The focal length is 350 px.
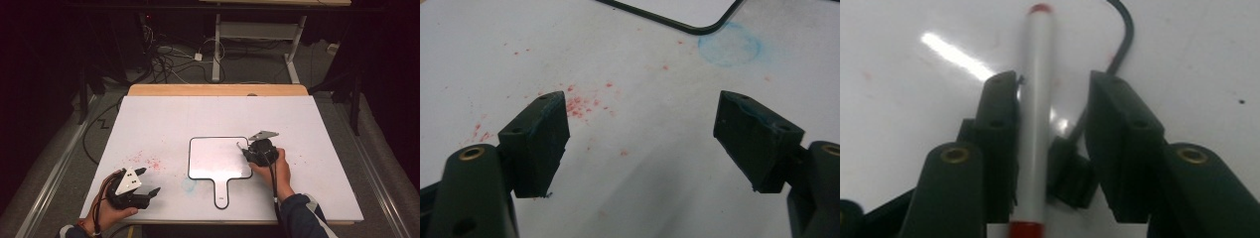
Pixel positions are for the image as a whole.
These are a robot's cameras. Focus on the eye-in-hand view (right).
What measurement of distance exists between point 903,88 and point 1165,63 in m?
0.098

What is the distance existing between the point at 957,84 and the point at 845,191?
0.159ft

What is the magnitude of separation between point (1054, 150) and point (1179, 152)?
0.044m

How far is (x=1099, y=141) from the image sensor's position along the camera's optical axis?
0.300 feet

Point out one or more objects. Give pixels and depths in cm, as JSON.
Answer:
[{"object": "white marker", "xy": [1034, 99], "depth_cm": 11.2}]

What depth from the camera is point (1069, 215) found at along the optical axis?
11.1cm

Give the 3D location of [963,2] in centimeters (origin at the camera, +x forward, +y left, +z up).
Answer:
(13.3, 3.4, 4.7)

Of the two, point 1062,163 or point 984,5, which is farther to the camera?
point 984,5

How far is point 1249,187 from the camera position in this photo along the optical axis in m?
0.122

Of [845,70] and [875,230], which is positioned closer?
[875,230]

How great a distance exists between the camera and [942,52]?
0.124 meters

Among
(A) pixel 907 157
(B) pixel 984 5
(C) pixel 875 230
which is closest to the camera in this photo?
(C) pixel 875 230

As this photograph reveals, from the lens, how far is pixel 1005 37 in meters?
0.129

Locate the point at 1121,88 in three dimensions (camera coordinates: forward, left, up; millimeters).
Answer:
(92, -19, 8)

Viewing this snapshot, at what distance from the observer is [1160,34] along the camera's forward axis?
141 mm

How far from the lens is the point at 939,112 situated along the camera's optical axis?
0.116 metres

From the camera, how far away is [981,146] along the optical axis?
7.6 centimetres

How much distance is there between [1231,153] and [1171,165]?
6.6cm
